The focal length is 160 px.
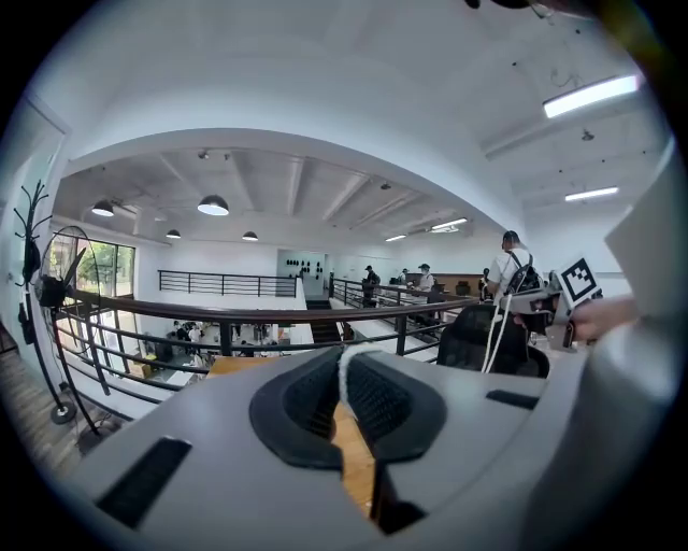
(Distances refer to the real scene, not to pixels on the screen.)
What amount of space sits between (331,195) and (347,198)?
0.592 m

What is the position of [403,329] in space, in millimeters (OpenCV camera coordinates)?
(503, 485, 1238)

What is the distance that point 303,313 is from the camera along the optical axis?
0.958 meters

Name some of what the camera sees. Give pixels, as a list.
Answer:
- cord [344,365]

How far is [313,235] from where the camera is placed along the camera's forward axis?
6495 mm

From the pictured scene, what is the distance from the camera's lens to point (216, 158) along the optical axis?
2524mm

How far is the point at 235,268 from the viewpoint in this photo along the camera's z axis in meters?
5.503

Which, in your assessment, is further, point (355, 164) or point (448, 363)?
point (355, 164)

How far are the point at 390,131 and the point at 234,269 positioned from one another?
635.3 centimetres

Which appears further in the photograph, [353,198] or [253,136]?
[353,198]

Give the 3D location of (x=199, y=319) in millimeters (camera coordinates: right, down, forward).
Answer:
(-819, 278, 732)

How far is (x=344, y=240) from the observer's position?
6.975 meters

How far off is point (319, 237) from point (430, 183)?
18.277 ft

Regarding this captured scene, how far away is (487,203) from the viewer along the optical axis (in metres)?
1.857

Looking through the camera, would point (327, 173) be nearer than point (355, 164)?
No

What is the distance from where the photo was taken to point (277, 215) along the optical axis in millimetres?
5910

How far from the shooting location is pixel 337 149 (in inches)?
40.14

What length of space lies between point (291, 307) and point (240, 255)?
2.796 m
